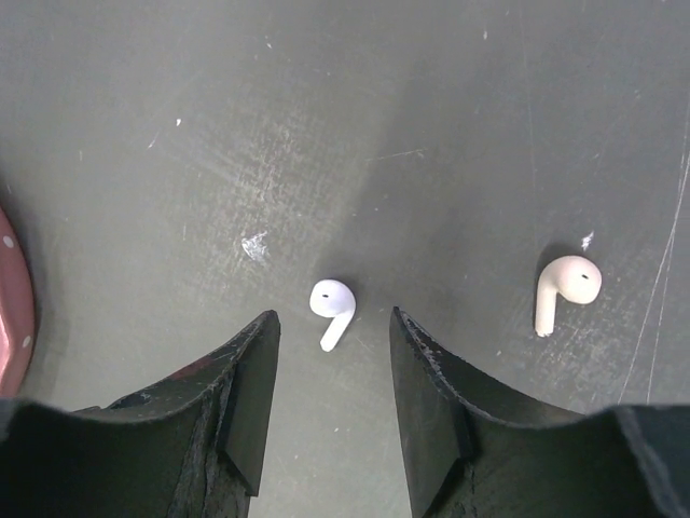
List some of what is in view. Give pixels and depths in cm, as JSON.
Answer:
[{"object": "pale peach earbud", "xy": [565, 286], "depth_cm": 14.0}, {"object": "white earbud", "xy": [333, 304], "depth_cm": 17.0}]

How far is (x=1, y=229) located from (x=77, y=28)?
10.5cm

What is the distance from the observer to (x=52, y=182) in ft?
0.69

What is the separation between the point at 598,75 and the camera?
5.28 inches

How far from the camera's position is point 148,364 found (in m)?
0.22

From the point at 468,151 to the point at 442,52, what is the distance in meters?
0.04

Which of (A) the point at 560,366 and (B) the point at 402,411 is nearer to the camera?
(B) the point at 402,411

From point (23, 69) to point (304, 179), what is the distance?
5.98 inches

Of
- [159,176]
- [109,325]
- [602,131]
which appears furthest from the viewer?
[109,325]

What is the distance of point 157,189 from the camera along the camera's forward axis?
19.2 centimetres

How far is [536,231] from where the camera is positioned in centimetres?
14.9

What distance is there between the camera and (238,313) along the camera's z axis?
19.3cm

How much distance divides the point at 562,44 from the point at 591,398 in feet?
0.41

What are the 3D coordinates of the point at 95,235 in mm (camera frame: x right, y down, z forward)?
(-124, -13, 208)

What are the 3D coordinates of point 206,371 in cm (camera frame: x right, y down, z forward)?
(-3.0, 2.3, 9.0)

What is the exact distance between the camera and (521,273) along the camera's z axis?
154 mm

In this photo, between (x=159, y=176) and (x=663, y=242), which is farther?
(x=159, y=176)

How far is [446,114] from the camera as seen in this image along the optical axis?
0.492ft
